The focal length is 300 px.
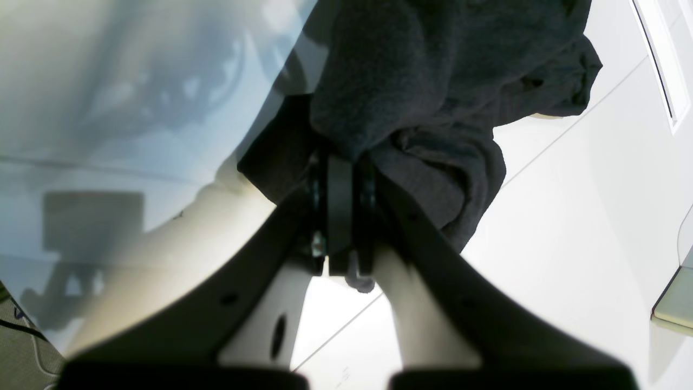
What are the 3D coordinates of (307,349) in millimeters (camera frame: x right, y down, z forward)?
(-30, 118, 227)

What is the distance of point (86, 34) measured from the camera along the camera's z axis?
164mm

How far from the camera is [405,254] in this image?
7.1cm

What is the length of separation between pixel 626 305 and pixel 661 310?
74 mm

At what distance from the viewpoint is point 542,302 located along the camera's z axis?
0.314 metres

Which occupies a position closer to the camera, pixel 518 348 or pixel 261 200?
pixel 518 348

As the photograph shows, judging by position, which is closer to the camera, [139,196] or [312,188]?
[312,188]

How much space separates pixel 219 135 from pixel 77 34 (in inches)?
3.52

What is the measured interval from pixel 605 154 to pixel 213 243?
40.7 centimetres

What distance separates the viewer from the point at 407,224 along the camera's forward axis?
0.263 feet

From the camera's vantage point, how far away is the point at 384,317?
0.814ft

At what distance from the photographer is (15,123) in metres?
0.157

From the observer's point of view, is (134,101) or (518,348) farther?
(134,101)

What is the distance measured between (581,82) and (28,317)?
0.444 meters

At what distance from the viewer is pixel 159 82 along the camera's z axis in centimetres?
17.8

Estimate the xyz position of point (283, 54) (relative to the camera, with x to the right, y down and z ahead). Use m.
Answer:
(-0.043, -0.095, 0.201)

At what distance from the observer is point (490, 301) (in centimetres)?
5.7
